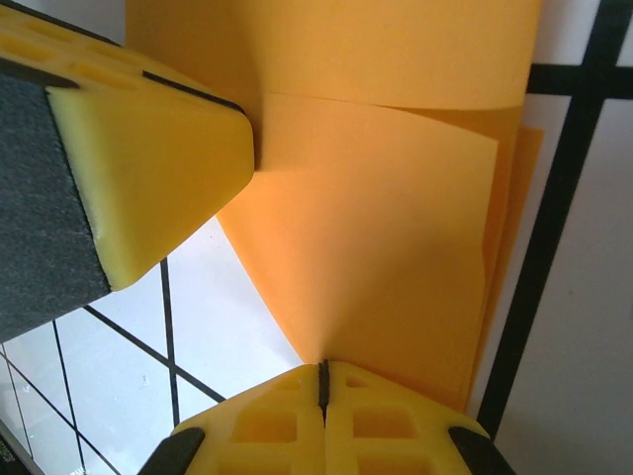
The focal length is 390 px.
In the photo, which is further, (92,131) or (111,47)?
(111,47)

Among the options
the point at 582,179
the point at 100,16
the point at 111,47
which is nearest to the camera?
the point at 582,179

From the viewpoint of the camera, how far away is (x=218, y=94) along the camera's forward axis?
87 mm

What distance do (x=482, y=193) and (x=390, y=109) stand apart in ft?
0.070

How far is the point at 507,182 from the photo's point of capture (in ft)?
0.199

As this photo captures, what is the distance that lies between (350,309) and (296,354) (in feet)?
0.081

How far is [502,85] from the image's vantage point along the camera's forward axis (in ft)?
0.188

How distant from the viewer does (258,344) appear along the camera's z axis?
108mm

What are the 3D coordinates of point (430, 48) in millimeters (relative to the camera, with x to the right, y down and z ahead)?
(18, -31, 62)

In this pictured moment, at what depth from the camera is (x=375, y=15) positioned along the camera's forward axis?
0.213 ft

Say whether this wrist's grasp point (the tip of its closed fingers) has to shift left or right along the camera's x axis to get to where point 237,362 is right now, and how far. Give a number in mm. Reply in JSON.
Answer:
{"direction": "left", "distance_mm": 25}

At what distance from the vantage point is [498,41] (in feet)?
0.184

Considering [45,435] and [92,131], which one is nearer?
[92,131]

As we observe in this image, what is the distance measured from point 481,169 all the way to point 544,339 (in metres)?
0.030

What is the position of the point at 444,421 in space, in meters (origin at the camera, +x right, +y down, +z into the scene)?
(0.021, 0.030, 0.064)

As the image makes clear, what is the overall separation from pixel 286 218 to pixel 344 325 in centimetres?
2.7

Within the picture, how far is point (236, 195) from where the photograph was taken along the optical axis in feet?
0.313

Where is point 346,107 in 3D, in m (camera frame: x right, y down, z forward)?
(0.006, -0.025, 0.073)

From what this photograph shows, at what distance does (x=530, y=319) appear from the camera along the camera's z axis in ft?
0.213

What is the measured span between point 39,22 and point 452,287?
9.8 cm

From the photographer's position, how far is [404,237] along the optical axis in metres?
0.073

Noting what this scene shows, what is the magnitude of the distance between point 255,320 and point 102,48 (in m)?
0.073

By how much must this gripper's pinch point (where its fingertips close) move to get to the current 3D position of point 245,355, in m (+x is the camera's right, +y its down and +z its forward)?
(-0.022, -0.001, 0.020)

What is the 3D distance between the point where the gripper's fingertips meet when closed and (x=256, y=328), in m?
0.025

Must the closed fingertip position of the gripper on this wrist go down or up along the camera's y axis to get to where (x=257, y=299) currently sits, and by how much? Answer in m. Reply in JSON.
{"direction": "up", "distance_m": 0.019}

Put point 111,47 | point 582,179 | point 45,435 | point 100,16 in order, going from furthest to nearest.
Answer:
1. point 45,435
2. point 100,16
3. point 111,47
4. point 582,179
